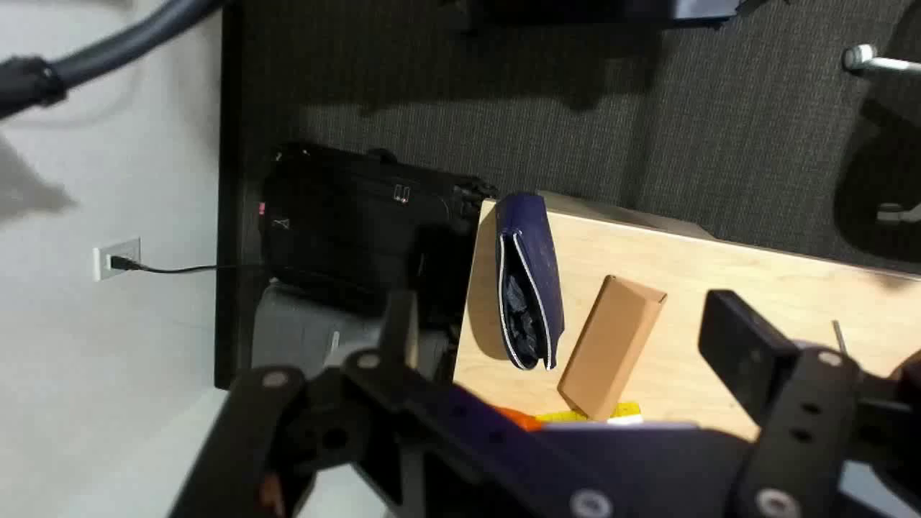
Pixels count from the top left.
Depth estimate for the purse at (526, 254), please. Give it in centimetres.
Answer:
51.3 centimetres.
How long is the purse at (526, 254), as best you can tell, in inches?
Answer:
7.5 inches.
